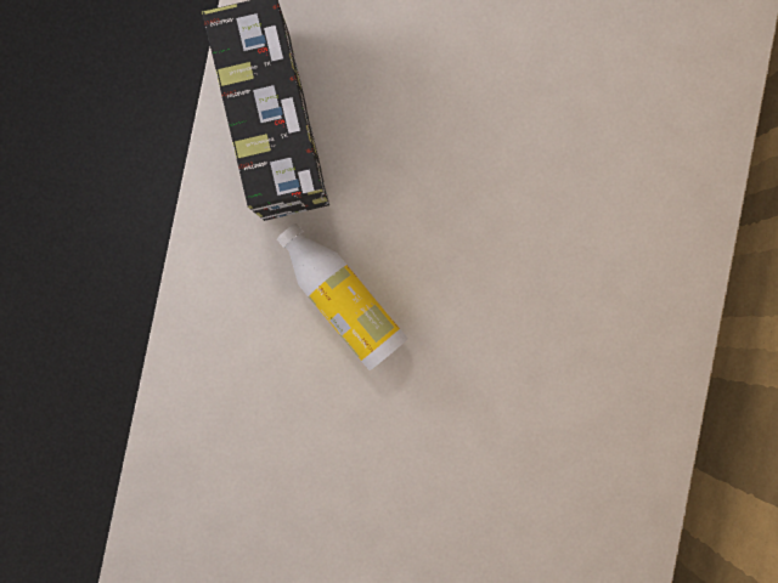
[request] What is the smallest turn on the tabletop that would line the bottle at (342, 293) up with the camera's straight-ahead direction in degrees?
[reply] Approximately 40 degrees.
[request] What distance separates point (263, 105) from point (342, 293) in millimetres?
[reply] Approximately 226 mm.
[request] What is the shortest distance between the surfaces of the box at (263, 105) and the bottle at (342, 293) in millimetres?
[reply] Approximately 15 mm.
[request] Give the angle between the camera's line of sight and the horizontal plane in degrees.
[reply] Approximately 88 degrees.
